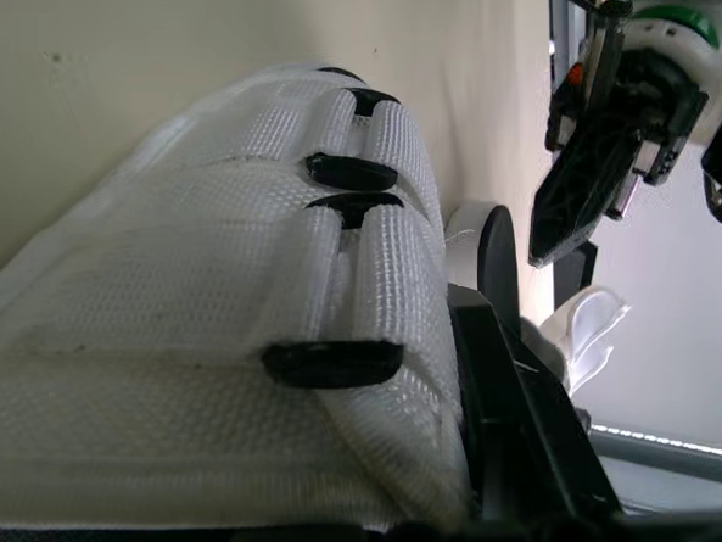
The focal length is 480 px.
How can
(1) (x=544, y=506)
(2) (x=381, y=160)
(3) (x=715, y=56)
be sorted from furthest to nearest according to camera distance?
(3) (x=715, y=56), (2) (x=381, y=160), (1) (x=544, y=506)

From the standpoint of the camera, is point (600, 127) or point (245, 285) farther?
point (600, 127)

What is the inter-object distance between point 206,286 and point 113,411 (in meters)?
0.022

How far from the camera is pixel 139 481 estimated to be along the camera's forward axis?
62 millimetres

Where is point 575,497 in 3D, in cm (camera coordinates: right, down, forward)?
(2.9, 3.1, 6.4)

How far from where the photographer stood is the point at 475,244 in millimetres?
268

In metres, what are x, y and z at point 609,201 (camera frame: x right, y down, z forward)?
(0.106, -0.030, 0.201)

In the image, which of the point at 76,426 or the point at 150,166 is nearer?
the point at 76,426

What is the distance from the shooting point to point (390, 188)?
0.254 ft

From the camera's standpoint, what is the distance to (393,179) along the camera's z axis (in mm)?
77

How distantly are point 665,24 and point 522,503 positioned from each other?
0.239m

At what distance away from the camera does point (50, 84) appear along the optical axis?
0.300ft

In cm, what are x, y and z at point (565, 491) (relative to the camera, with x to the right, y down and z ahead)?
(2.7, 2.9, 6.2)

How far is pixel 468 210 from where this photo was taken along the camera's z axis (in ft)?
0.951

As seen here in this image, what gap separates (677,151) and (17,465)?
0.250 metres

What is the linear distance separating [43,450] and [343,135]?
6.9cm

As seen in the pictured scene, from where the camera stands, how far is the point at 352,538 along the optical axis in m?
0.054

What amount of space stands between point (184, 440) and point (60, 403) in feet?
0.066

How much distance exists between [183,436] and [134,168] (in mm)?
59

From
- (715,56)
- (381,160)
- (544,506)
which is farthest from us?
(715,56)

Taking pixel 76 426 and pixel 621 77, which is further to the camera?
pixel 621 77

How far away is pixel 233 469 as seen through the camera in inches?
2.44

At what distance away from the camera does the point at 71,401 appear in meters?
0.068
